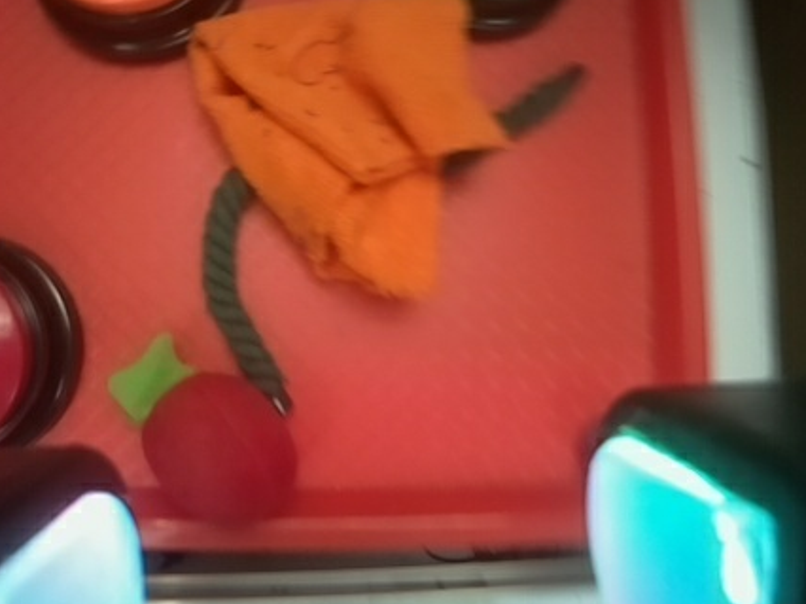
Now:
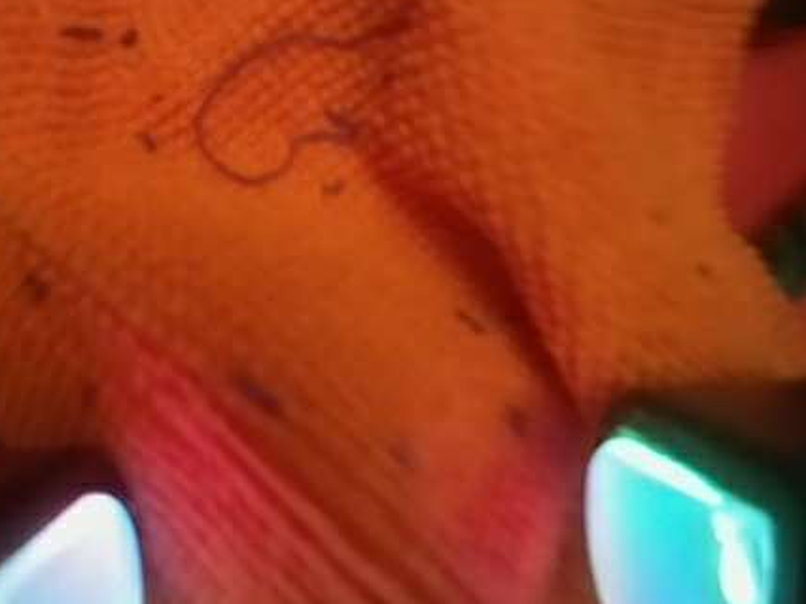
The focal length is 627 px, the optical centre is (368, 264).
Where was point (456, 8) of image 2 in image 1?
[362, 28]
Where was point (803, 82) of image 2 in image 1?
[527, 53]
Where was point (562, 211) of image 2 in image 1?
[395, 82]
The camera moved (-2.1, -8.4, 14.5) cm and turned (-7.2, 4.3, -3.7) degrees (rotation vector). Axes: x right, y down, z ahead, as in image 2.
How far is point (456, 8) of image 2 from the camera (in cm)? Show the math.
Same point in image 1: (362, 28)
Lens distortion: small
Without the rotation = (362, 28) rotated by (7.2, -4.3, 3.7) degrees = (332, -69)
Shift in x = 332 - 456 = -124 px
Pixels from centre = 332 - 368 = -36 px
Depth = (focal length * move right - pixels from centre * move ahead) / shift = (627 * (-2.1) - (-36) * 14.5) / (-124) = (-1316.7 - (-522)) / (-124) = -794.7 / (-124) = 6.4 cm
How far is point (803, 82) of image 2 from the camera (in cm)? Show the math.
Same point in image 1: (527, 53)
Lens distortion: too large to triangulate
Depth by eye ≈ 10.1 cm
